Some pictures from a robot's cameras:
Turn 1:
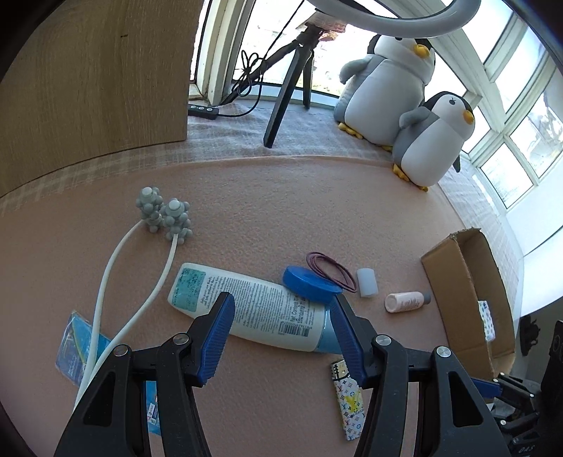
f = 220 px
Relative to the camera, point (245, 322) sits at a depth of 14.0 centimeters.
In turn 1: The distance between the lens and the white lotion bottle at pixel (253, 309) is 14.4 centimeters.
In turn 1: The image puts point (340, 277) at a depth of 21.0 centimeters.
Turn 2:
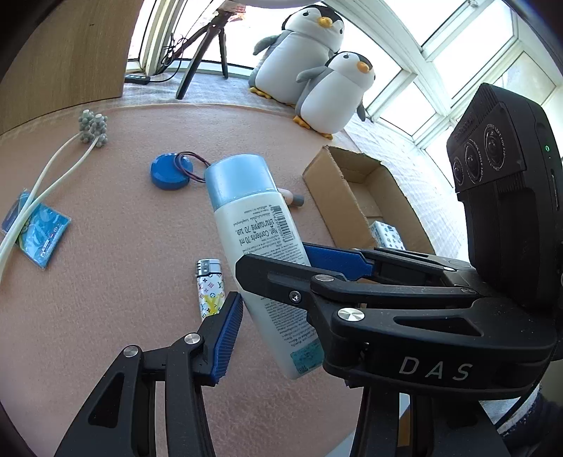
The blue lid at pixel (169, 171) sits 20.6 centimeters from the camera.
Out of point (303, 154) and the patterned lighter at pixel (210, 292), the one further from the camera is point (303, 154).
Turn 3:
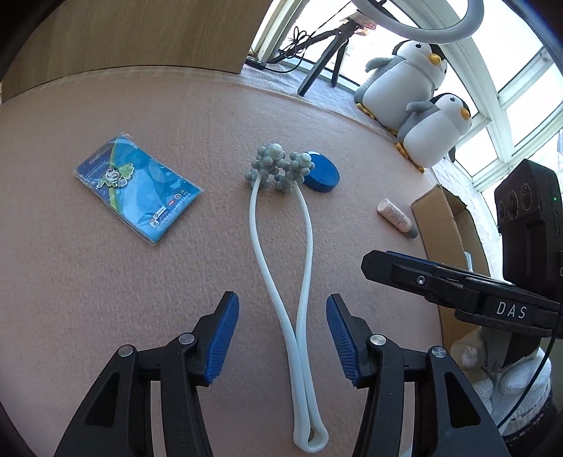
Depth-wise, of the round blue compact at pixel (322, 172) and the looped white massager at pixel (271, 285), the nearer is the looped white massager.
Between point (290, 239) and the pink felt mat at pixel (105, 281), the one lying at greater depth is point (290, 239).
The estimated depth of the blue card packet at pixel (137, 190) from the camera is 13.3 centimeters.
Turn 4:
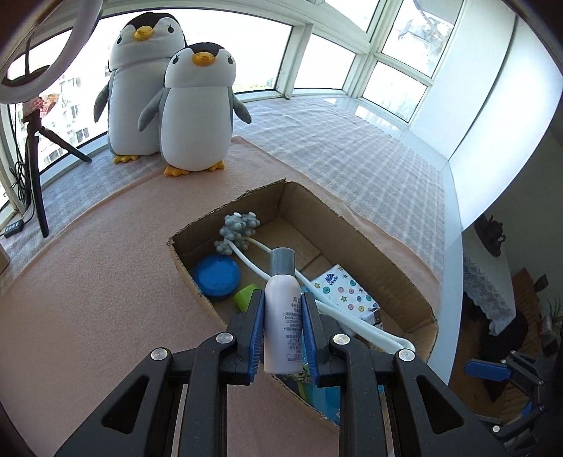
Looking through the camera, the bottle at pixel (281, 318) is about 10.5 centimeters away.
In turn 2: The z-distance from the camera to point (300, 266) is 9.3 centimeters.
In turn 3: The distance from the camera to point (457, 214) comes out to 34.5 centimeters.
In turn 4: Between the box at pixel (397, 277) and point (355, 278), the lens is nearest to the box at pixel (397, 277).
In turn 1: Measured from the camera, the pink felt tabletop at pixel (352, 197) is 27.9 centimeters away.
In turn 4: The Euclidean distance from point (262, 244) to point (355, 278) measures 12.5 centimeters.
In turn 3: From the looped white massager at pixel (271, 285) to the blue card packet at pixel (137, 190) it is 12.4 centimeters.
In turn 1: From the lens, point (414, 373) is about 6.0 centimeters away.
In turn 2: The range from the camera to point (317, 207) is 30.7 centimeters.
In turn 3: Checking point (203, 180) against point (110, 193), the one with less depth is point (110, 193).
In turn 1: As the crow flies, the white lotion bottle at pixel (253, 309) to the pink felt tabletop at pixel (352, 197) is 20.7 centimeters.
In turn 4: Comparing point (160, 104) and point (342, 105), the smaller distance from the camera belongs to point (160, 104).
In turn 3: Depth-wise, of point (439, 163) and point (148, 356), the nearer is point (148, 356).
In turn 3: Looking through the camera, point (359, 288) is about 19.2 centimeters away.
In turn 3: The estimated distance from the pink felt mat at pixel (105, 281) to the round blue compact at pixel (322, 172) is 21.8 centimeters.
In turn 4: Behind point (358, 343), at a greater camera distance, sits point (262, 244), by 17.5 centimeters.
